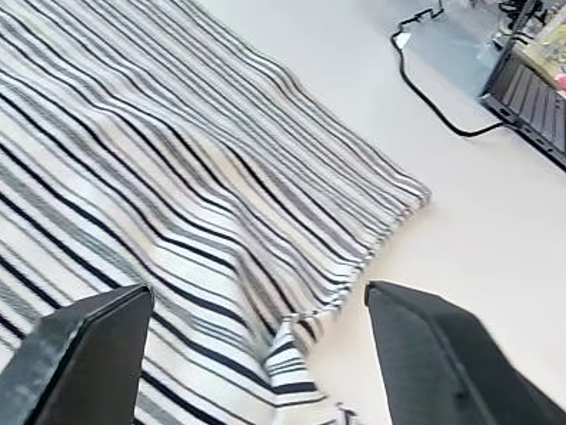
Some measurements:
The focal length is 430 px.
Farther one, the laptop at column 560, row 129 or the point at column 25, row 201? Farther: the laptop at column 560, row 129
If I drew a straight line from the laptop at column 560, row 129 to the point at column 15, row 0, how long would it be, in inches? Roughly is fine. About 27 in, straight-line.
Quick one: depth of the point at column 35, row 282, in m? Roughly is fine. 0.15 m or so.
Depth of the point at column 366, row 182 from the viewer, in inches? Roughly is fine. 12 in from the camera.
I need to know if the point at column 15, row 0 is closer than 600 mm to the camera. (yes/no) yes
